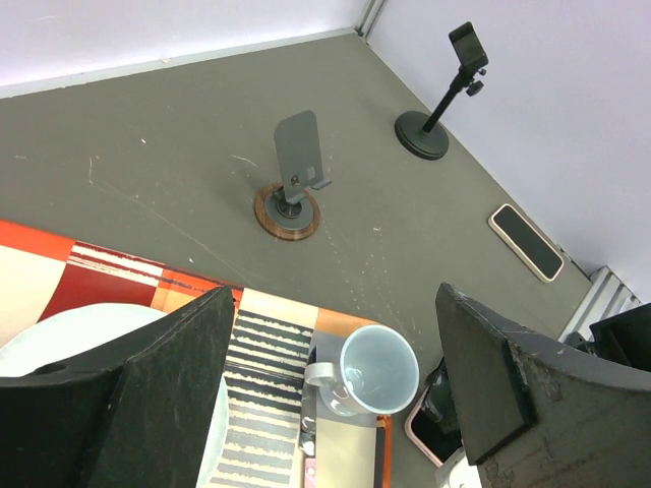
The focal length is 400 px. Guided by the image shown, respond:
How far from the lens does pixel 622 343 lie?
29.3 centimetres

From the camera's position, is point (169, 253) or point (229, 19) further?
point (229, 19)

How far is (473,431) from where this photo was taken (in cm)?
10.8

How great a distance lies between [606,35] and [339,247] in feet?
1.788

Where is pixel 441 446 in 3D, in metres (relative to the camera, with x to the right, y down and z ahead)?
(0.131, 0.238, 0.464)

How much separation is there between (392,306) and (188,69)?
0.483 m

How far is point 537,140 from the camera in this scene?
0.763 m

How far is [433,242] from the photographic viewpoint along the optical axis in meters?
0.636

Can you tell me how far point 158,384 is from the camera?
0.087 metres

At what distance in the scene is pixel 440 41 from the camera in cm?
81.0

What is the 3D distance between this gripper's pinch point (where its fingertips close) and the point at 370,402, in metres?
0.298

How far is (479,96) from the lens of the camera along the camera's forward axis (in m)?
0.803

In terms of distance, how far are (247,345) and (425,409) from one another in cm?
19.9

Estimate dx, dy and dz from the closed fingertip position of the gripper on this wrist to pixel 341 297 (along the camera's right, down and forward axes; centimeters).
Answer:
(1.3, 5.0, 37.4)

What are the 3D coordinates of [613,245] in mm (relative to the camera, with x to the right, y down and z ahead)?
(541, 2, 751)

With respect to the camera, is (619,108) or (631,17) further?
(619,108)

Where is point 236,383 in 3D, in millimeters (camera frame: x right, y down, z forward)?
(-99, 147, 418)

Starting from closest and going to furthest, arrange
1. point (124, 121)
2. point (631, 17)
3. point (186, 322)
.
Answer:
1. point (186, 322)
2. point (124, 121)
3. point (631, 17)

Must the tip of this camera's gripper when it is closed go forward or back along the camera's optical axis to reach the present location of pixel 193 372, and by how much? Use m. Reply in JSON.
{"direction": "back", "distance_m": 0.041}

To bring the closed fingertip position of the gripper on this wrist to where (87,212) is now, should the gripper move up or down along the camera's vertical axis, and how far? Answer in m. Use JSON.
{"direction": "up", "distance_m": 0.056}

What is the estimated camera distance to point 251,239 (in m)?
0.516

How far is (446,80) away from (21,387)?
914 millimetres

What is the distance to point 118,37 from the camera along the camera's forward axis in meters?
0.556

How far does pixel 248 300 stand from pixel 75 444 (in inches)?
15.91

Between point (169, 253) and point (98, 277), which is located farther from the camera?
point (169, 253)

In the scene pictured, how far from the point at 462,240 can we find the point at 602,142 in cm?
31.0

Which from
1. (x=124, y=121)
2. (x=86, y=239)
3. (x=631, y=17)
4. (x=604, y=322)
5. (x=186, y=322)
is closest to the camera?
(x=186, y=322)
